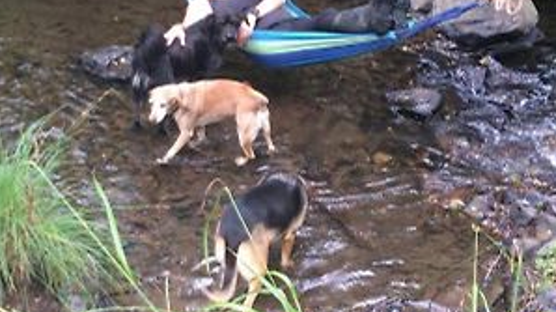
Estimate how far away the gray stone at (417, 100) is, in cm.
514.5
